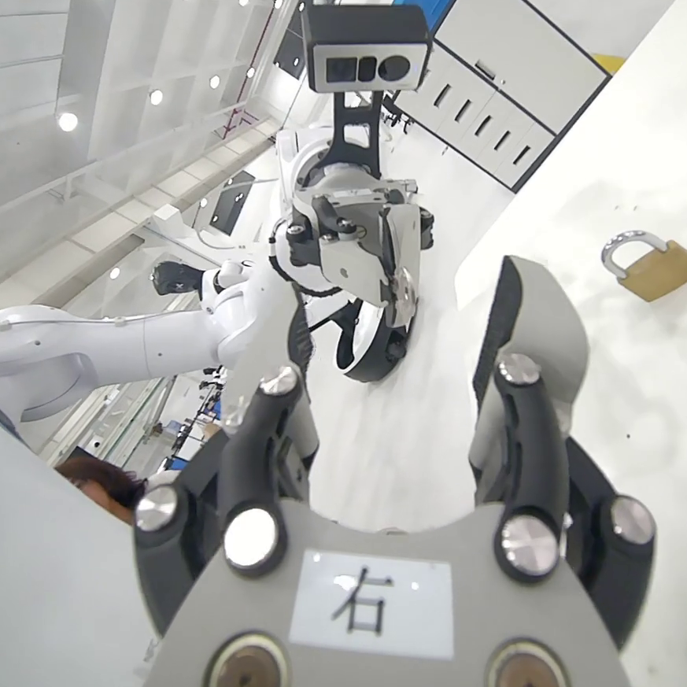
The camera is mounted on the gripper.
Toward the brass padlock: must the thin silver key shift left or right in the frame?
right
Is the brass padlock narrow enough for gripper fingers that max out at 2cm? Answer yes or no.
no
